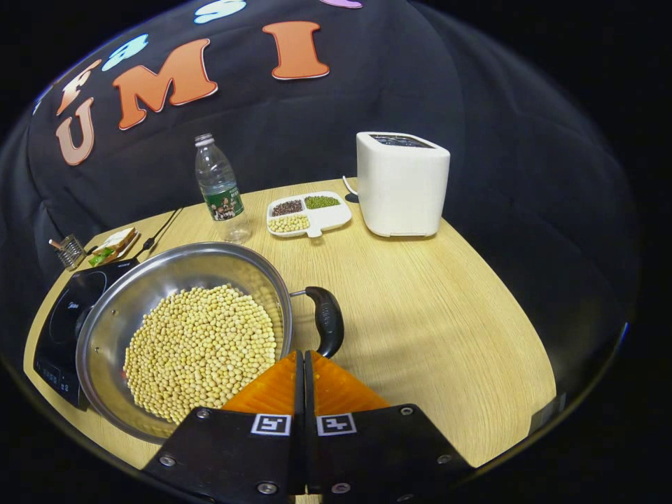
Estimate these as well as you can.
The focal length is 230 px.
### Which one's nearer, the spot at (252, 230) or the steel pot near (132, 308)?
the steel pot near (132, 308)

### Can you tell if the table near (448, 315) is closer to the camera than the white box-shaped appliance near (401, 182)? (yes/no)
yes

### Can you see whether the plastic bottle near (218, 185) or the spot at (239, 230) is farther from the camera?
the spot at (239, 230)

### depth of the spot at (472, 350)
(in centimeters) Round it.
approx. 18 cm

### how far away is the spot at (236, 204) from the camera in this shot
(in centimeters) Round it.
approx. 33 cm

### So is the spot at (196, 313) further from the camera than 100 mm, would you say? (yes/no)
yes

